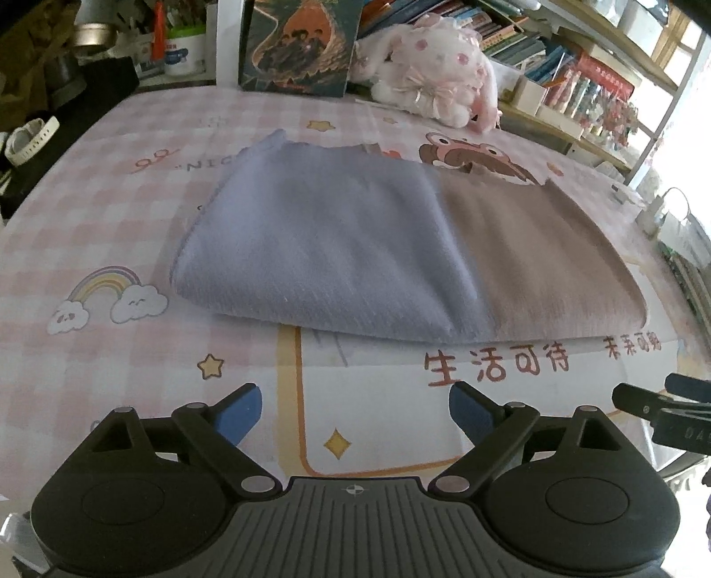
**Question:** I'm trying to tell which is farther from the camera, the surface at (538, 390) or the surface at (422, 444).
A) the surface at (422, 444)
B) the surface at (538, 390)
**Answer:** B

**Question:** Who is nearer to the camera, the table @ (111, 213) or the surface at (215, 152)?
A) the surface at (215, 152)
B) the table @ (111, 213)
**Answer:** B

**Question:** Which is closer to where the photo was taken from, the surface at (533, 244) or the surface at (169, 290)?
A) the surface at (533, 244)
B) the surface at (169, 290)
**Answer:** B

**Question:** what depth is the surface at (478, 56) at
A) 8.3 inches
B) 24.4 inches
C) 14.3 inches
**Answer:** C

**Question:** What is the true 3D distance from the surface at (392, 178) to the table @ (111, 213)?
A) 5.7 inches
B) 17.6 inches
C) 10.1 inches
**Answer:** C

